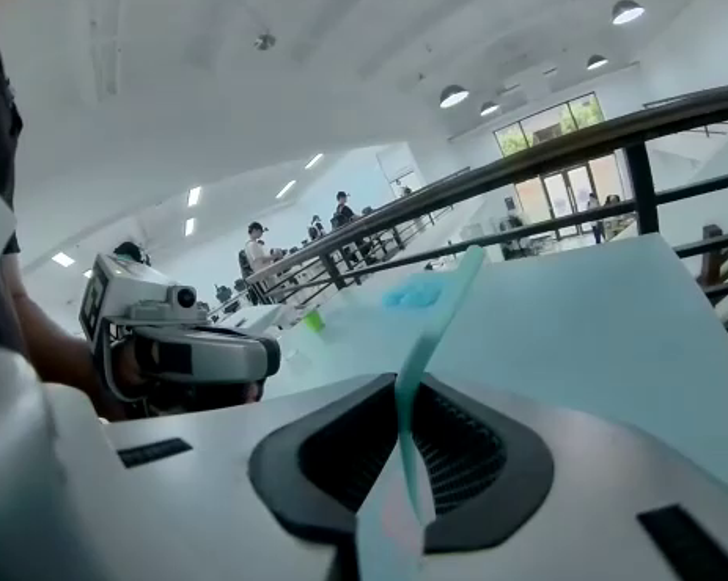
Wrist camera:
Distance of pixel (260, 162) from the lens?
3.02 meters.
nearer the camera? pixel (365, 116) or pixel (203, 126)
Pixel (203, 126).
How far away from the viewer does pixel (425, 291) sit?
0.65 meters.
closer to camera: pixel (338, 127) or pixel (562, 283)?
Pixel (562, 283).
